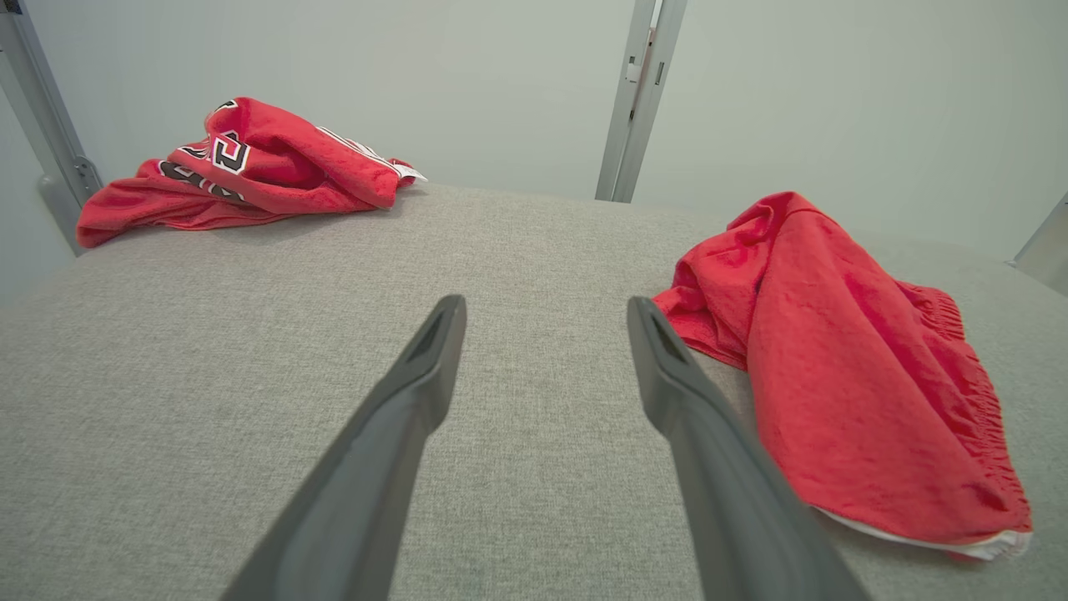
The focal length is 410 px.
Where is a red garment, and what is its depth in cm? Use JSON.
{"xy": [272, 169], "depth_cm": 30.9}
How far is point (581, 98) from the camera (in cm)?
69.5
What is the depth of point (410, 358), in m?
0.084
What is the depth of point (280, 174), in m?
0.318
